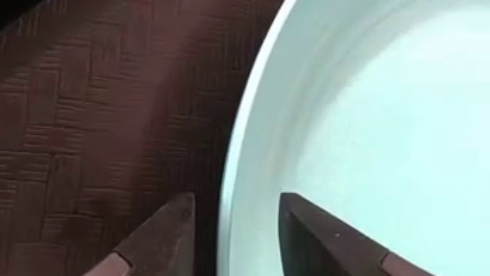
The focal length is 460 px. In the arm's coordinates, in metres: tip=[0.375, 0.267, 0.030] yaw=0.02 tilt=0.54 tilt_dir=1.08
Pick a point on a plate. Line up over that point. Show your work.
Plate: pixel (442, 111)
Where the gripper would land: (241, 215)
Gap right in the picture ≈ 0.087 m
Gap up in the picture ≈ 0.034 m
Picture right, in the arm's axes = (cos(yaw), sin(yaw)) = (cos(0.02), sin(0.02)) = (1.000, 0.020)
Picture up, in the arm's axes = (-sin(yaw), cos(yaw)) = (-0.020, 1.000)
Move = gap right × picture right + gap up × picture up = 0.087 × (1.000, 0.020) + 0.034 × (-0.020, 1.000) = (0.086, 0.036) m
New position = tip + move = (0.375, 0.267) + (0.086, 0.036) = (0.461, 0.303) m
Distance to move = √(0.086² + 0.036²) = 0.093 m
Lined up to begin with (within 0.02 m)? 0.093 ≥ 0.02, so no
